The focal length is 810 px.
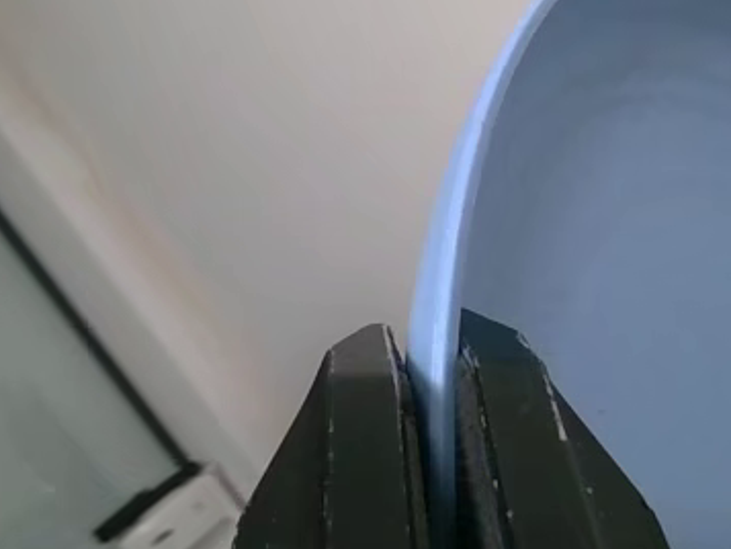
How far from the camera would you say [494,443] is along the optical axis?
2.75 inches

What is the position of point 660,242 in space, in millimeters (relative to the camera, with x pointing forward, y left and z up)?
(144, -52, 6)

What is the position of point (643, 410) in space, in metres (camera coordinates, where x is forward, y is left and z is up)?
(0.134, -0.046, -0.022)

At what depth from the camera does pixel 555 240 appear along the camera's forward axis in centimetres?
13.0

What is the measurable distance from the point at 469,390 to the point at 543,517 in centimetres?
1.5

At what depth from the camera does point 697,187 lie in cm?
15.3

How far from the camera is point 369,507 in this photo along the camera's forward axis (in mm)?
65

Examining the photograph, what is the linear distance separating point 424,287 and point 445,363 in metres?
0.01

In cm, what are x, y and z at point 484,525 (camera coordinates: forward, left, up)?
(6.6, -1.0, -2.1)

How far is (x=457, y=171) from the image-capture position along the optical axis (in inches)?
3.55

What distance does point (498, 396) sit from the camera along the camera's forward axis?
0.07 metres

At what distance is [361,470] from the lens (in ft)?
0.22

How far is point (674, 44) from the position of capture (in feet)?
0.49

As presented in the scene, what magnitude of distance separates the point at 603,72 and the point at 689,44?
2.6 centimetres

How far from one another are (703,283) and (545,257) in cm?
3.9

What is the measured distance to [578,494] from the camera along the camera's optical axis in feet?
0.22
